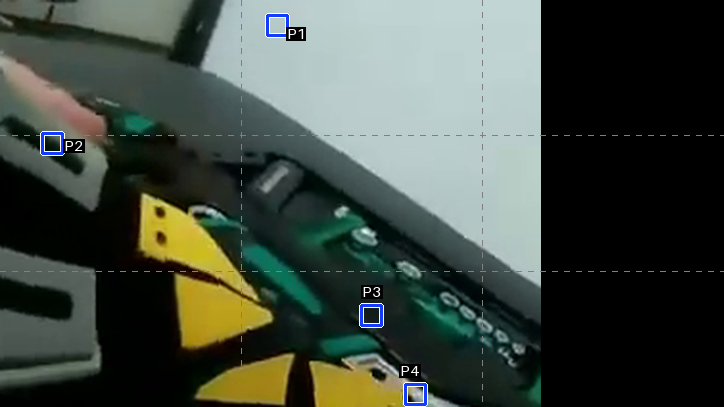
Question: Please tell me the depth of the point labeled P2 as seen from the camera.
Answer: The depth is 9.4 cm.

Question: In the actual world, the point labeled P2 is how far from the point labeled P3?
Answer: About 14.5 cm.

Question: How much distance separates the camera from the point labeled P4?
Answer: I'd estimate 13.5 cm.

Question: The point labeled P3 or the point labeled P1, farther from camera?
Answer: It would be the point labeled P1.

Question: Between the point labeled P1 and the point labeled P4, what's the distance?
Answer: I get 63.4 cm.

